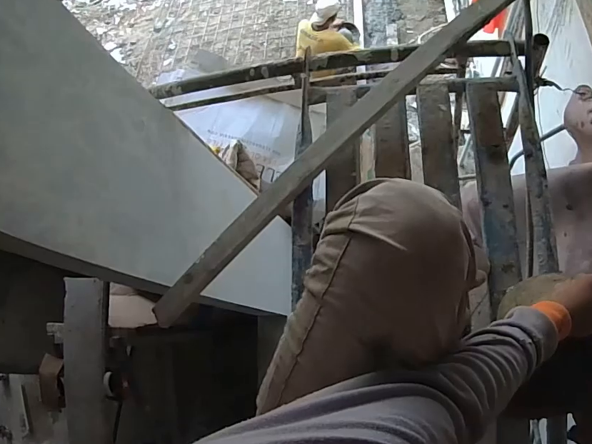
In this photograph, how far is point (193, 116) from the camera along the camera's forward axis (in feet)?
6.585

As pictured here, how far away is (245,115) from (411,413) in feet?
6.072

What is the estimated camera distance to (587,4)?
3.153 feet

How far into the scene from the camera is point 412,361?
33.1 centimetres

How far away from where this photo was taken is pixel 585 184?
3.096 feet

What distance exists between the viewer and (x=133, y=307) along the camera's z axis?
2.126 metres

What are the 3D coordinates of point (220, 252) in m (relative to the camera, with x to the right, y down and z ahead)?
(-0.158, 0.062, 0.906)

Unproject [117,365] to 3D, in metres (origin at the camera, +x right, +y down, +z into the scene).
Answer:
(-0.761, 0.583, 1.658)

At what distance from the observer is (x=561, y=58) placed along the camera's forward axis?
4.091 ft

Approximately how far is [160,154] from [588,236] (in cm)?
115.8

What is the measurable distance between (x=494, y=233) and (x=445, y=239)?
0.529 m

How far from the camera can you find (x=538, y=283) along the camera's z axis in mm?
599

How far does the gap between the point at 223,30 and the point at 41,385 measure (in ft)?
12.129

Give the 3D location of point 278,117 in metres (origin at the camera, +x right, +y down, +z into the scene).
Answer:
(-0.088, -0.487, 2.020)

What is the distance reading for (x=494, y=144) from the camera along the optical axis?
799mm

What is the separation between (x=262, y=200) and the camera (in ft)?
2.888

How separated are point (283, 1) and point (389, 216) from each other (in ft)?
14.343
